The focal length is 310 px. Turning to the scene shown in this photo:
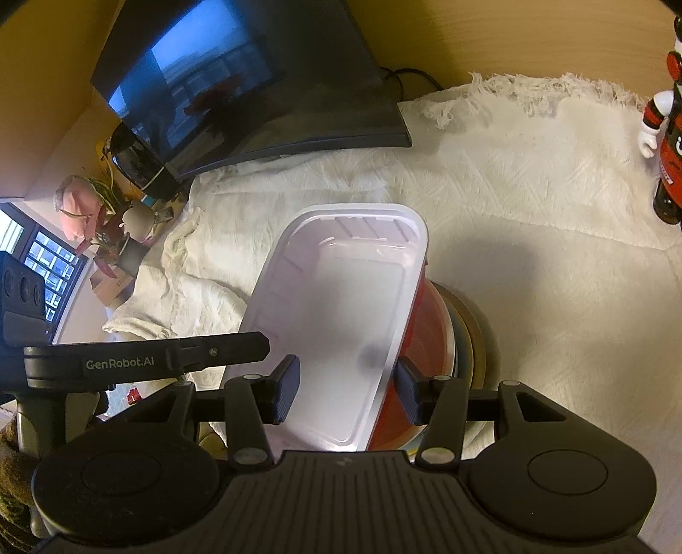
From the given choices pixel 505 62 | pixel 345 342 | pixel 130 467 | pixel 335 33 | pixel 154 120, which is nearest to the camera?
pixel 130 467

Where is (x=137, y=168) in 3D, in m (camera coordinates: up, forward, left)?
(0.363, 0.784, 0.638)

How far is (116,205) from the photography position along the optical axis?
886mm

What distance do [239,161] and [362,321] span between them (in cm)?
51.4

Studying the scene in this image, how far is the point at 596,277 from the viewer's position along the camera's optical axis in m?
0.254

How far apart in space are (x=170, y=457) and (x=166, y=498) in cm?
1.1

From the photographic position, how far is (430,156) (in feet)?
1.227

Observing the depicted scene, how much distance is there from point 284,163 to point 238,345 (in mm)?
397

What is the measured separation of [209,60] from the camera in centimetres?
34.3

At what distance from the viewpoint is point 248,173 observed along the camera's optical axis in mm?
582

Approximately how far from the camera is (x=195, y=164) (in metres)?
0.683

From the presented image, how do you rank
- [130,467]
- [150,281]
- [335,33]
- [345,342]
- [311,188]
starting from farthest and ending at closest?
1. [150,281]
2. [311,188]
3. [335,33]
4. [345,342]
5. [130,467]

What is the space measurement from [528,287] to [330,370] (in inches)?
8.85

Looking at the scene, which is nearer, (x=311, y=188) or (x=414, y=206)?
(x=414, y=206)

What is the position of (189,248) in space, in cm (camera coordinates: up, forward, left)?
(8.8, 67.9, 36.0)

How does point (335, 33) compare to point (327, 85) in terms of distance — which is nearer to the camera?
point (335, 33)

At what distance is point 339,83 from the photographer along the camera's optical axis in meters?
0.310

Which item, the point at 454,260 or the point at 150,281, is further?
the point at 150,281

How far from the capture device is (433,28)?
0.293m

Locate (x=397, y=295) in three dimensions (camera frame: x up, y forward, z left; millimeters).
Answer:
(-6, 210, -35)

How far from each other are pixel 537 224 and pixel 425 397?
0.309 meters

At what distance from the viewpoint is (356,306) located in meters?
0.224

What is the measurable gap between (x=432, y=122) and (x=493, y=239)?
0.166 metres
